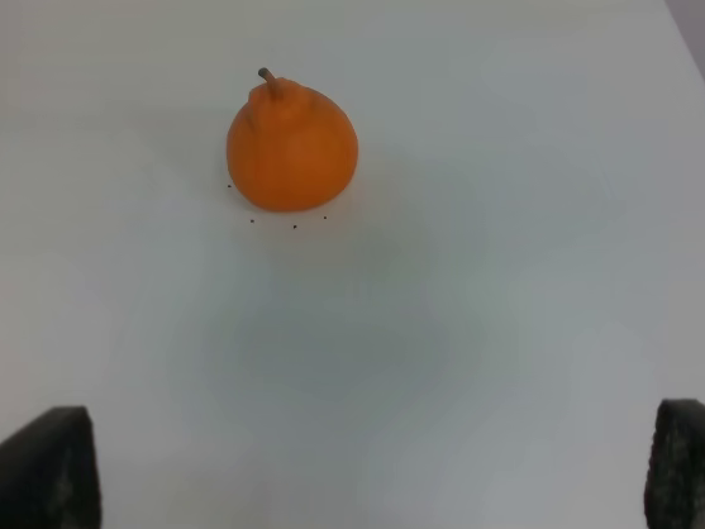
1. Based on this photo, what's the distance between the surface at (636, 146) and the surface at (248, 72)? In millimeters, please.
304 mm
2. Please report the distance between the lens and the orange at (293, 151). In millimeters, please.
464 mm
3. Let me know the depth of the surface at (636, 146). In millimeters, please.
559 mm
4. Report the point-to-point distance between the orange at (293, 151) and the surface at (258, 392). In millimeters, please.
145 mm
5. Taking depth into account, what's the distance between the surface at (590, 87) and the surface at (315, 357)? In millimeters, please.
328 mm
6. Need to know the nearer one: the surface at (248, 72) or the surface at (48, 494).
The surface at (48, 494)
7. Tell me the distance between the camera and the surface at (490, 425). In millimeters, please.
409 mm
